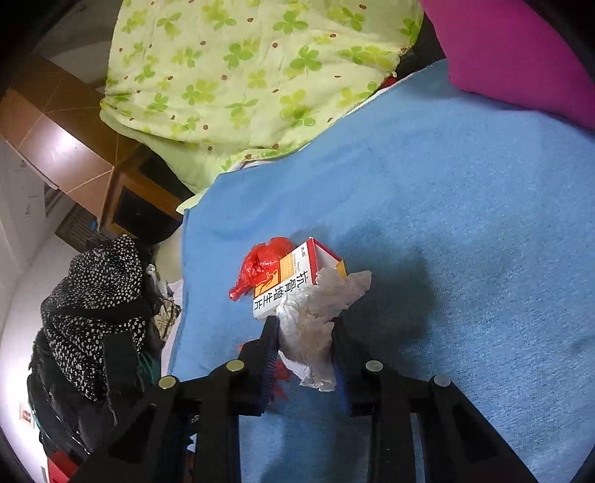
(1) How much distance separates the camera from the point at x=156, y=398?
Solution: about 0.055 meters
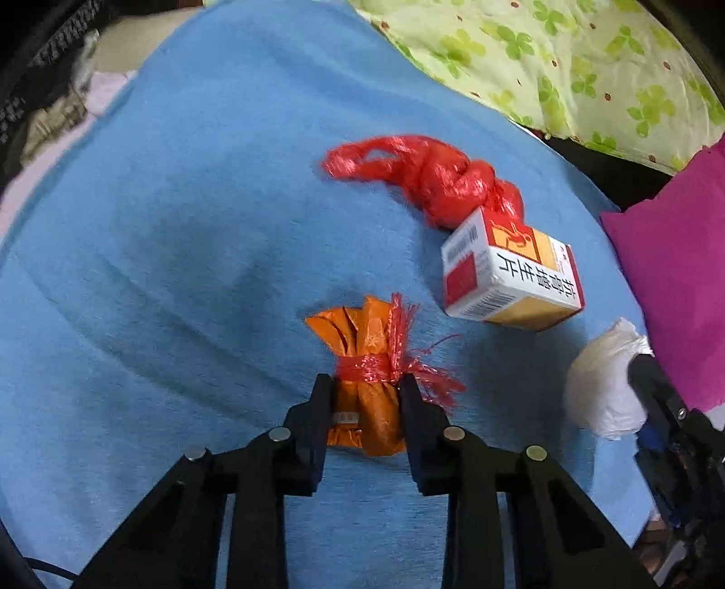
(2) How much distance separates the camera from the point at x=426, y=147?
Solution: about 0.146 meters
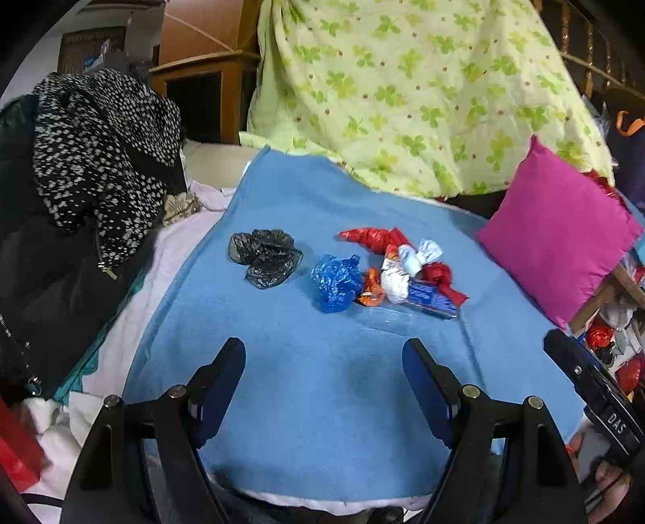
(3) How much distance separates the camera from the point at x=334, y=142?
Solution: about 0.811 meters
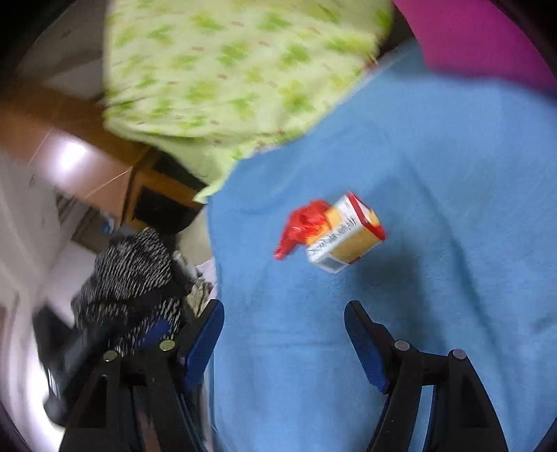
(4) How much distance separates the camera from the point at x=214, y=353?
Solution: about 0.437 meters
